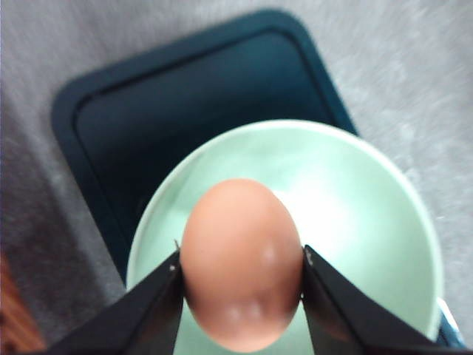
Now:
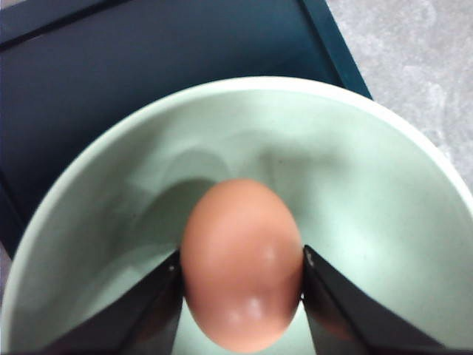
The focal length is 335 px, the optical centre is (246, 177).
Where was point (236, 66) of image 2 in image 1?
[262, 108]
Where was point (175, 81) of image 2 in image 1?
[219, 117]
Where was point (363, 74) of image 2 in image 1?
[351, 116]
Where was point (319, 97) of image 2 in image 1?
[319, 132]
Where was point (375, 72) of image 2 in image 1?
[360, 115]
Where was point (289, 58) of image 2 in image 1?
[299, 103]
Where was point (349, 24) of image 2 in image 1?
[342, 80]
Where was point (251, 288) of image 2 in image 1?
moved
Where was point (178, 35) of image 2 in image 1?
[222, 86]
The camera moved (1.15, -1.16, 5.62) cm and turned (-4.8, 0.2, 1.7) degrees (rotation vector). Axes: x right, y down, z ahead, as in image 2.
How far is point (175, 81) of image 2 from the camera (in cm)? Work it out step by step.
Same point in image 1: (219, 117)
Lens distortion: small
Corrected for the turn = (219, 117) rotated by (4.8, -0.2, -1.7) degrees = (215, 88)
Parallax in x = 215 - 175 = 40 px
Pixels from centre = 215 - 246 = -31 px
Depth = (focal length * move right - pixels from centre * move ahead) / parallax = (335 * 1.15 - (-31) * 5.62) / 40 = (385.25 - (-174.22)) / 40 = 559.47 / 40 = 14.0 cm
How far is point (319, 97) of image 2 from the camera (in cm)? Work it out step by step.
Same point in image 1: (319, 132)
Lens distortion: small
Corrected for the turn = (319, 132) rotated by (4.8, -0.2, -1.7) degrees = (317, 101)
Parallax in y = 101 - 97 = 4 px, too small to triangulate
Depth by eye ~ 9.1 cm
